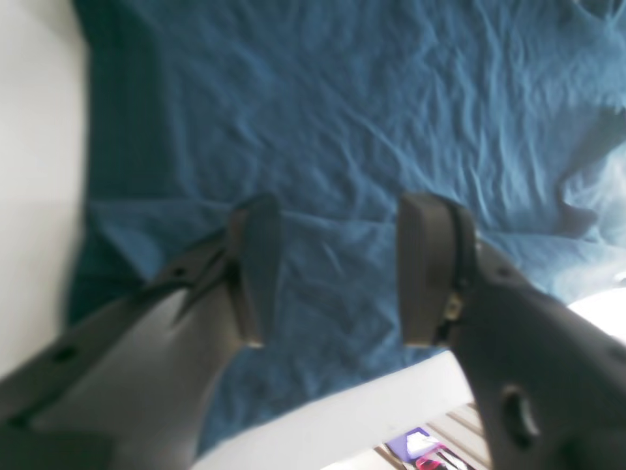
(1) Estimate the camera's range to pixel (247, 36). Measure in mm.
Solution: Roughly 191 mm
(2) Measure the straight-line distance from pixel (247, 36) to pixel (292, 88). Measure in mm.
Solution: Roughly 33 mm
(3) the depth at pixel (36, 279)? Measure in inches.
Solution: Roughly 6.3 in
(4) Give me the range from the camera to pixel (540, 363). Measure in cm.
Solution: Roughly 6.1 cm
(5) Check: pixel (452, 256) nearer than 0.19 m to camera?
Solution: Yes
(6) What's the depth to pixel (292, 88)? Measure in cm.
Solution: Roughly 20.2 cm
